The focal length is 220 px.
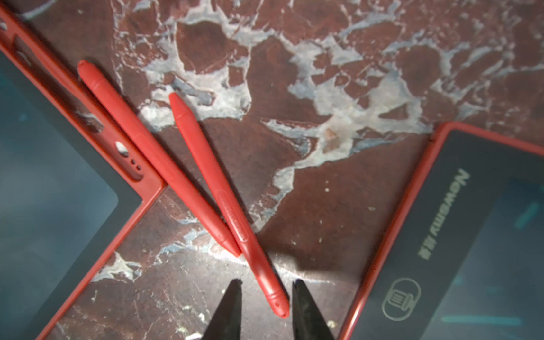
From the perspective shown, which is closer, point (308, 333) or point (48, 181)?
point (308, 333)

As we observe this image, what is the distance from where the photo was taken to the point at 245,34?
0.090 m

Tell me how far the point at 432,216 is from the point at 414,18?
72 mm

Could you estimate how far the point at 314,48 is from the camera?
3.45 inches

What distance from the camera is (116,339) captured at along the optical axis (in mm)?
133

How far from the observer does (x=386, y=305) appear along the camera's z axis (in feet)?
0.329

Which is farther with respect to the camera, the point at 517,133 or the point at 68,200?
the point at 68,200

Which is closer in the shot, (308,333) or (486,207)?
(308,333)

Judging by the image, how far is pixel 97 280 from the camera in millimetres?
127

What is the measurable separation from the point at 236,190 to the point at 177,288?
65 millimetres

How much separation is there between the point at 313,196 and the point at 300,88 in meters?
0.044

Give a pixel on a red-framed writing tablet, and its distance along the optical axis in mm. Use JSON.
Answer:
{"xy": [29, 177], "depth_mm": 115}

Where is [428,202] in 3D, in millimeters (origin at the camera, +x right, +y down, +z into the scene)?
(63, 12, 89)

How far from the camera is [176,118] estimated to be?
96 millimetres

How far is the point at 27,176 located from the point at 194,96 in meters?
0.107

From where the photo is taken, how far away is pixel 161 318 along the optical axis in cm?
12.5

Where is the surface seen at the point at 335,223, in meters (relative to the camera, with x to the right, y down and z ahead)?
(0.029, 0.023, 0.100)

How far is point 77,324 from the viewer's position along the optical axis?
0.136 m
